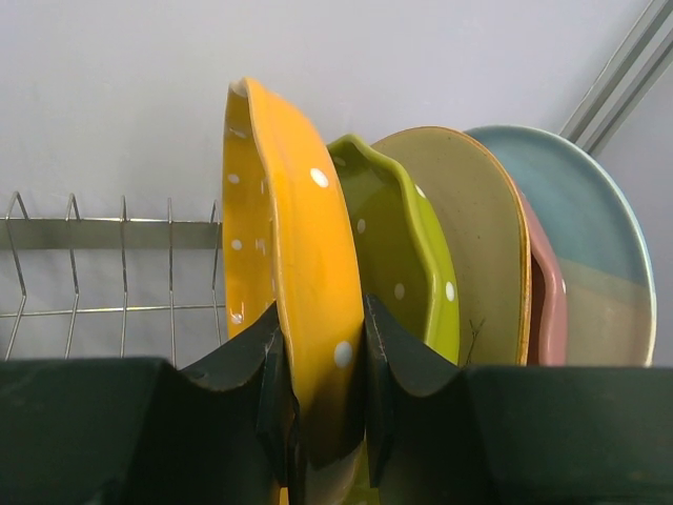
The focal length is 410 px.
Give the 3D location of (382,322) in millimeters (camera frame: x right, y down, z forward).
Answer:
(12, 19, 111)

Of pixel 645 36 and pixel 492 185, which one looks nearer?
pixel 492 185

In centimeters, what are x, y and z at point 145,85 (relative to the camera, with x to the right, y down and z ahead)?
(-11.4, -9.9, 24.2)

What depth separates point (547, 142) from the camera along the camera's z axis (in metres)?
0.211

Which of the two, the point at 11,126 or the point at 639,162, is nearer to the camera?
the point at 11,126

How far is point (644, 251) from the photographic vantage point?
0.559ft

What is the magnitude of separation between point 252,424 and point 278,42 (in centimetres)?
24.6

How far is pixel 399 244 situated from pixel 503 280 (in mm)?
45

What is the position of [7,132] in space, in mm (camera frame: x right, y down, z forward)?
(-189, -69, 233)

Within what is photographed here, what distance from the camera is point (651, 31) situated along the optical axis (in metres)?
0.334

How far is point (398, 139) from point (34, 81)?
0.200 metres

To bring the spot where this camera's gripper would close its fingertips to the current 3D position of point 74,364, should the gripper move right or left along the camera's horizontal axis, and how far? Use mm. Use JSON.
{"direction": "left", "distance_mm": 19}

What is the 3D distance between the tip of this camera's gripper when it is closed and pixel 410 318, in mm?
30

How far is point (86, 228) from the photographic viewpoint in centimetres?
28.7

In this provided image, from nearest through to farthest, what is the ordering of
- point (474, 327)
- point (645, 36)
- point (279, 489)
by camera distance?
point (279, 489)
point (474, 327)
point (645, 36)

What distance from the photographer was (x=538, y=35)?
316 millimetres

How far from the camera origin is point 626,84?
13.95 inches

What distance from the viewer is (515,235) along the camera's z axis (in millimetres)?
163

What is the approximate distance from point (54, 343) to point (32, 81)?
0.798 feet

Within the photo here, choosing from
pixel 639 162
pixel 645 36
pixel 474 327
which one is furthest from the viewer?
pixel 639 162

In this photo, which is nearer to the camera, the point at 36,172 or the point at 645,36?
the point at 36,172

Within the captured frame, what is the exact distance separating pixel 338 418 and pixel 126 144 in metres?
0.236

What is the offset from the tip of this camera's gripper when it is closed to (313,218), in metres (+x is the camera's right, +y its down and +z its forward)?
(-0.004, -0.027, -0.040)

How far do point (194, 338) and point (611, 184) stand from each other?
1.262 ft

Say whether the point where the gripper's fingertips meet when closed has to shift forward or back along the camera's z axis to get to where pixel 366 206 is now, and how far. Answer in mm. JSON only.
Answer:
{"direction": "forward", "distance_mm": 32}

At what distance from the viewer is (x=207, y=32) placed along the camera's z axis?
0.234m

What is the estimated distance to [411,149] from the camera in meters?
0.221
